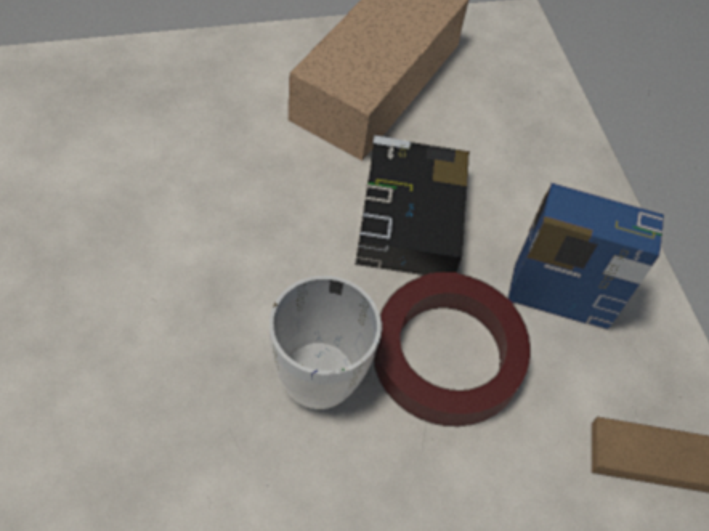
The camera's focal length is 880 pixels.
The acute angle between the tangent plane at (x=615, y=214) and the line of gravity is 90°.
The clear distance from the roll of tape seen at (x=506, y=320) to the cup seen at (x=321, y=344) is 1 cm.
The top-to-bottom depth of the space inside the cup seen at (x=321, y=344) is 7 cm.
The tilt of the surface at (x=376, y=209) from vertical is 90°.
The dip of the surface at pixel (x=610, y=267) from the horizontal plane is 90°.
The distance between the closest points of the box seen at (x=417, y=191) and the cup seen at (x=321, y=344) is 6 cm.
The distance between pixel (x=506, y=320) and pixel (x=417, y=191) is 12 cm.
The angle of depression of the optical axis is 58°.
